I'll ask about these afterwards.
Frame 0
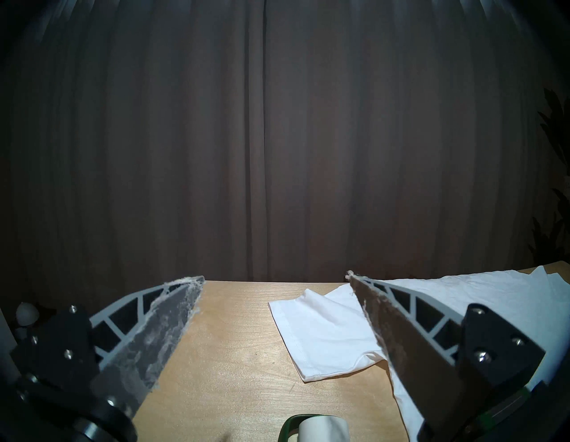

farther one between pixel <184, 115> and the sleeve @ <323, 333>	Pixel <184, 115>
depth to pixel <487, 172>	929 mm
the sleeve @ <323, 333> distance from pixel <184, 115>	982 mm
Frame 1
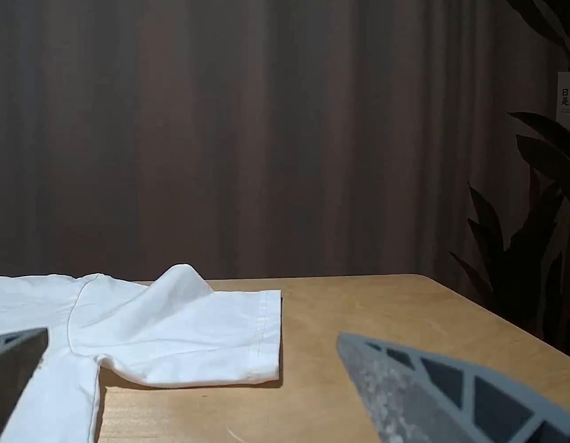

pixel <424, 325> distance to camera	396 mm
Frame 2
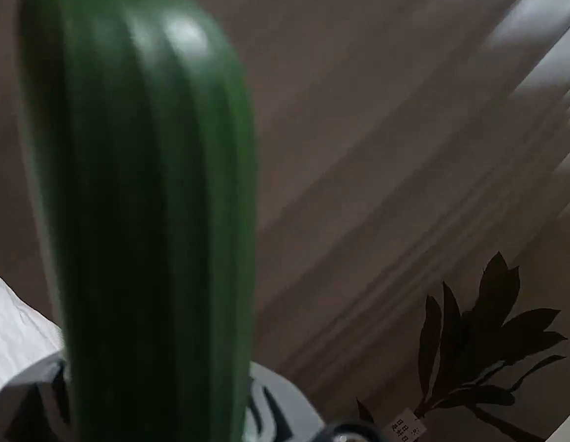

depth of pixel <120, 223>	57 mm
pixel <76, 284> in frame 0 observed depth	1048 mm
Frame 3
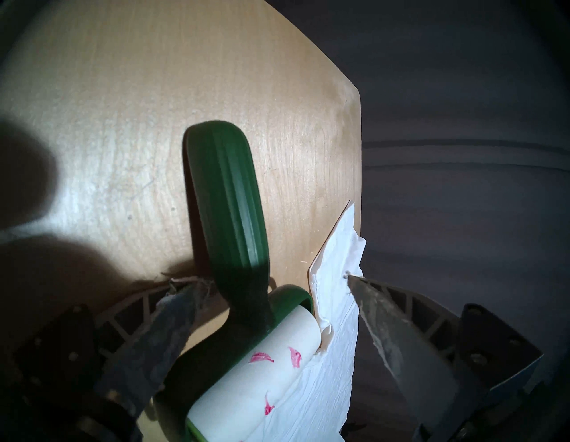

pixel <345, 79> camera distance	302 mm
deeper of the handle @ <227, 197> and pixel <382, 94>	Pixel <382, 94>
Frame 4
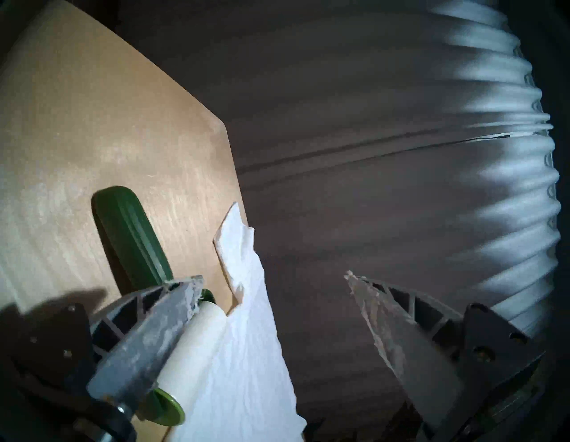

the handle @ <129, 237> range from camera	133 mm
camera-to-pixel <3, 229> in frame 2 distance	923 mm
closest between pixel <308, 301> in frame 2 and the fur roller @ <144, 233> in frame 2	The fur roller @ <144, 233> in frame 2
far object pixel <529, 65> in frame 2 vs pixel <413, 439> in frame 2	Pixel <529, 65> in frame 2
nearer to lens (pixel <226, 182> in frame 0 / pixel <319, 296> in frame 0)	Pixel <319, 296> in frame 0
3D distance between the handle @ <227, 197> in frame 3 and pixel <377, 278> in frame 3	1057 mm
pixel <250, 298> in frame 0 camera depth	417 mm
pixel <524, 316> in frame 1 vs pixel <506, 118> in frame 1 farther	Pixel <506, 118> in frame 1
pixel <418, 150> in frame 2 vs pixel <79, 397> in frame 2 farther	Pixel <418, 150> in frame 2
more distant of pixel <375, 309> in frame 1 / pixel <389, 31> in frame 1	Pixel <389, 31> in frame 1
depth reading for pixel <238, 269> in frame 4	385 mm
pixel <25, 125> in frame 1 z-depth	880 mm
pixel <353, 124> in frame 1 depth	1078 mm
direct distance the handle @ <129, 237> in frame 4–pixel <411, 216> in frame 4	1214 mm
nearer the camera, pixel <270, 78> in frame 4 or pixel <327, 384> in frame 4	Pixel <270, 78> in frame 4
